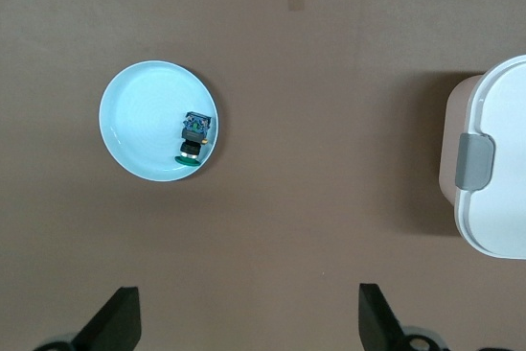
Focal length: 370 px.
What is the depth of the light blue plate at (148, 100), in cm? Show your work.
Actual size ≈ 18.4 cm
Opposite edges: (117, 162), (199, 80)
Size in pixels = √((199 − 117)² + (162 − 80)²) = 116 px
Depth = focal length × actual size ÷ size in pixels = 370 × 18.4 ÷ 116 = 58.7 cm
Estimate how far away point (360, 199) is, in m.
0.591
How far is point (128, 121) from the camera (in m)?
0.583
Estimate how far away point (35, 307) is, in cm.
66.3
